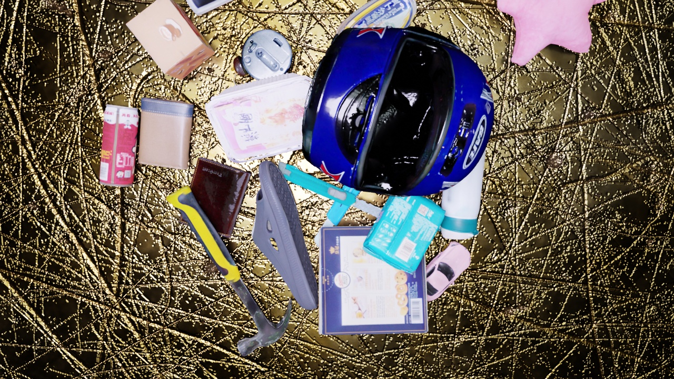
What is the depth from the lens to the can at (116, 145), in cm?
81.5
